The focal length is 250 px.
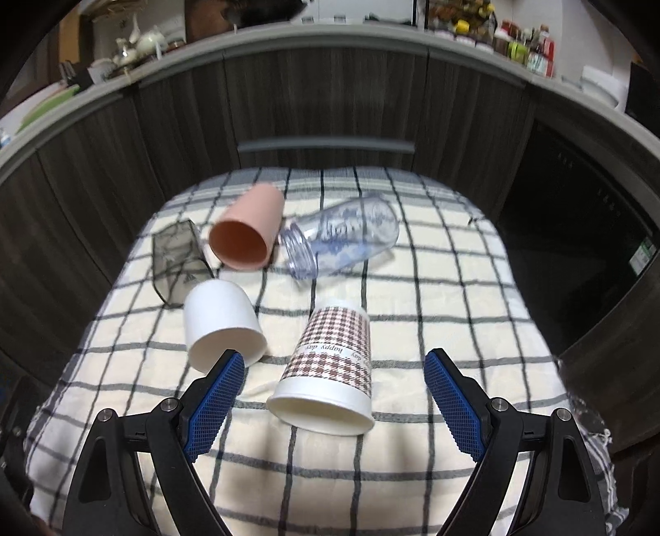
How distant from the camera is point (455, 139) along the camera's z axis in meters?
0.672

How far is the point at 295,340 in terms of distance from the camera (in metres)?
0.235

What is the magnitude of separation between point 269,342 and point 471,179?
89.9cm

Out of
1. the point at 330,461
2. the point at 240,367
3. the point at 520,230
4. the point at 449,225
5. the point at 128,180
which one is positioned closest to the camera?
the point at 240,367

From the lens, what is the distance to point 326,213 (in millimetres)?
255

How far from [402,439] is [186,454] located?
0.177m

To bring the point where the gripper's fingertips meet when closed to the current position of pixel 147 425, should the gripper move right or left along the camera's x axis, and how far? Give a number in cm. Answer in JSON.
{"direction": "left", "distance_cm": 5.9}

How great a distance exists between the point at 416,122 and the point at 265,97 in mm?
472

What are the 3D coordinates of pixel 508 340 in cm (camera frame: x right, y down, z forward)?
(19.4, 6.3, 22.8)

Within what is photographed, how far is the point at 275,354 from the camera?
0.736 feet

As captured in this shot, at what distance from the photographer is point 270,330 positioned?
0.241 metres

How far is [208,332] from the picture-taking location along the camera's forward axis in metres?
0.164

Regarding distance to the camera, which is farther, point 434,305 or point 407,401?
point 434,305

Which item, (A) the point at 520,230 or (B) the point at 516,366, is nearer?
(B) the point at 516,366

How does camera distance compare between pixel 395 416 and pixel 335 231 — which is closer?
pixel 395 416

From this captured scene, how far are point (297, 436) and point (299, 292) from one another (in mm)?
147

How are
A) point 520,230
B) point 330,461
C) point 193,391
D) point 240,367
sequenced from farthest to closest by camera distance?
1. point 520,230
2. point 330,461
3. point 240,367
4. point 193,391

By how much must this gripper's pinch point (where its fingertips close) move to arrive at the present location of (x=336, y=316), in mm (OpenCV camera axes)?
(1, -12, 62)

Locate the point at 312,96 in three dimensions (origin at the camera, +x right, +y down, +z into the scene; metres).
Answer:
(-0.062, -0.554, 0.600)

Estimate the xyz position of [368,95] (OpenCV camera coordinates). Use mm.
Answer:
(101, -554, 592)

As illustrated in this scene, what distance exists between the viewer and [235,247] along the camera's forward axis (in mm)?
284

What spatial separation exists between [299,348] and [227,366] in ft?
0.286

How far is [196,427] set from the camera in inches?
2.40

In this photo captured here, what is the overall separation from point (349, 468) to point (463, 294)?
221 millimetres

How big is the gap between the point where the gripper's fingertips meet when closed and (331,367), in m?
0.027

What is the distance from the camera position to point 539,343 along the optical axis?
222 mm

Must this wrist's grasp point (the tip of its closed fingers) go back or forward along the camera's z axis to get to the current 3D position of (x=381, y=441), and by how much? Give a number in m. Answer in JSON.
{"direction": "forward", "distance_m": 0.045}
